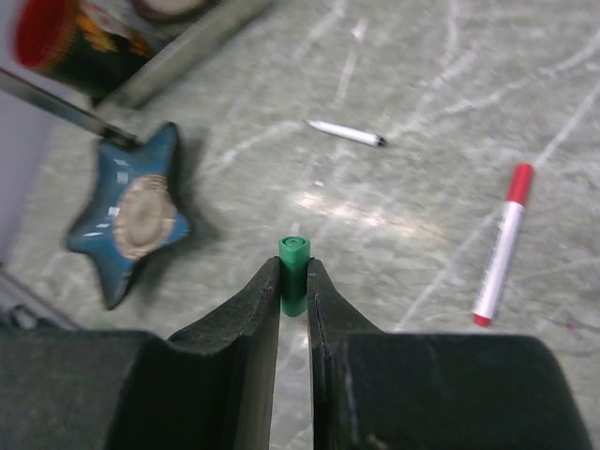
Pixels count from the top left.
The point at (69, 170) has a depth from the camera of 561 millimetres.
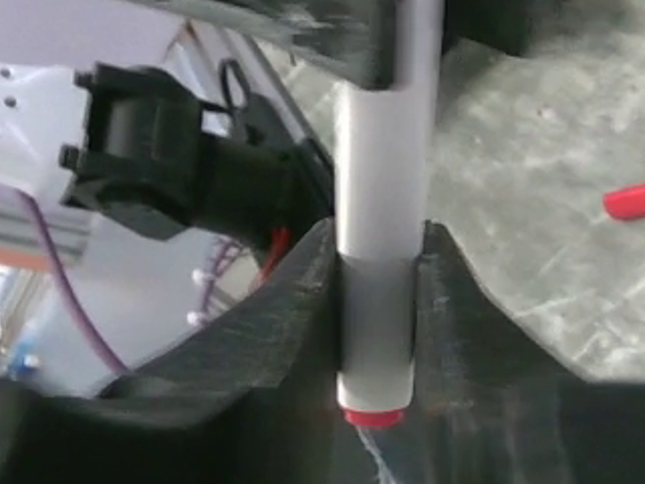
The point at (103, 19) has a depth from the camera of 735 millimetres.
